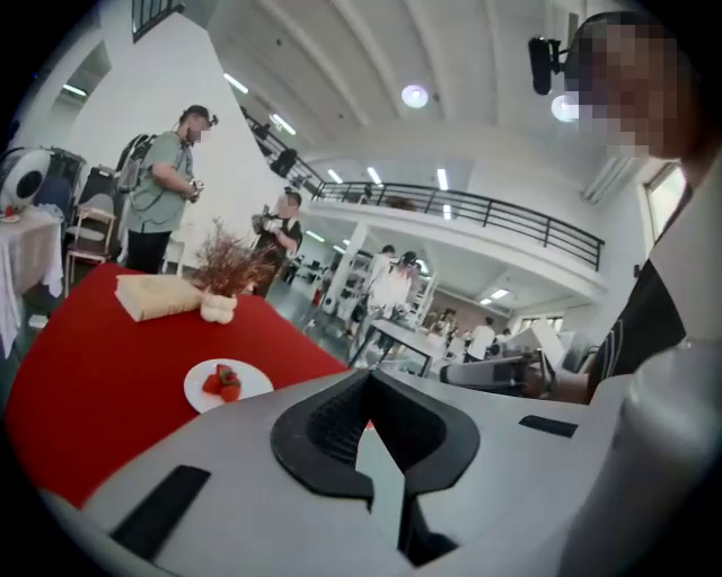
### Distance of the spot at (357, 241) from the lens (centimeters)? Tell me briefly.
The spot at (357, 241) sits 391.7 cm from the camera.

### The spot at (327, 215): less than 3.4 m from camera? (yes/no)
no

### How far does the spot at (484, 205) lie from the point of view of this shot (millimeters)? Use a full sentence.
The camera is separated from the spot at (484, 205) by 2876 mm.

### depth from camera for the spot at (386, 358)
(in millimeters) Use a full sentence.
Seen from the camera, the spot at (386, 358) lies at a depth of 2617 mm.

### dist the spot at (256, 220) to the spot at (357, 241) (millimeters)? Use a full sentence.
The actual distance between the spot at (256, 220) and the spot at (357, 241) is close to 2617 mm.

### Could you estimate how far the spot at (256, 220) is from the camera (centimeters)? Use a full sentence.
The spot at (256, 220) appears at a camera distance of 149.0 cm.

